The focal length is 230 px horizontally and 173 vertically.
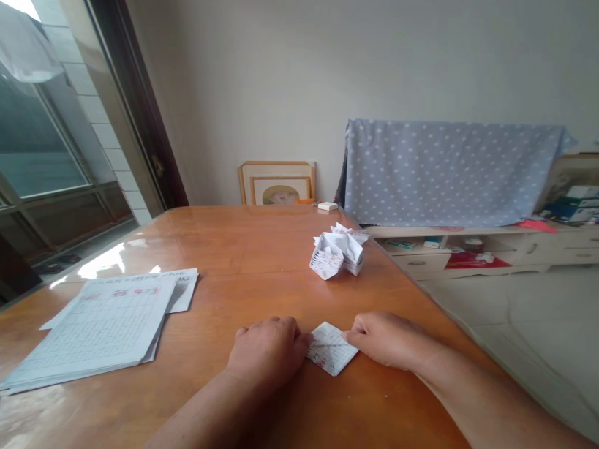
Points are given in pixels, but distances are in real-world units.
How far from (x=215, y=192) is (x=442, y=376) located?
1630 mm

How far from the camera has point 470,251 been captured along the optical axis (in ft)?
6.213

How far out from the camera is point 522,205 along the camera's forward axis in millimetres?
1599

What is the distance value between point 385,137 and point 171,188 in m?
1.232

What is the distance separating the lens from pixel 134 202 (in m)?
1.404

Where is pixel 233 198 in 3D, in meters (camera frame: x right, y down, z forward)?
(-0.436, -0.230, 1.620)

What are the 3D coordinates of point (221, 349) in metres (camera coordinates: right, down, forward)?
(-0.115, 0.246, 0.330)

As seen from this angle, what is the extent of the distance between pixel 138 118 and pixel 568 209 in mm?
2946

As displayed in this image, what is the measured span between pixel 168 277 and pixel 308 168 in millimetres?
1306

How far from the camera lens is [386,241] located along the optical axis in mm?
1567

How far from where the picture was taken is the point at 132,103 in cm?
111.3

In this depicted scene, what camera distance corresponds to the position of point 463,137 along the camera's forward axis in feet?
4.401

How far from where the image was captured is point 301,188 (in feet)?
5.243

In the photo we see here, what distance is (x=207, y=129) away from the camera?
152.0cm

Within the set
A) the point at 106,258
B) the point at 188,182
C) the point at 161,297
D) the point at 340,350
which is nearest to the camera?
the point at 340,350

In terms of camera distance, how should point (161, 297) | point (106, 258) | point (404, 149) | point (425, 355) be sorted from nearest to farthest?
1. point (425, 355)
2. point (161, 297)
3. point (404, 149)
4. point (106, 258)

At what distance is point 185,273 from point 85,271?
2.734 metres

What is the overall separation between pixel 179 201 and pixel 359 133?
1150 mm

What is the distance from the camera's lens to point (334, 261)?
470mm

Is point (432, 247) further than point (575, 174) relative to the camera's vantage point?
No

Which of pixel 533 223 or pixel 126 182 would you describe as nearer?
pixel 126 182

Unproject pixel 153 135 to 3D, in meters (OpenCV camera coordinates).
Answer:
(-0.696, -0.561, 1.219)

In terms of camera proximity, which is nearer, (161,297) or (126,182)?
(161,297)
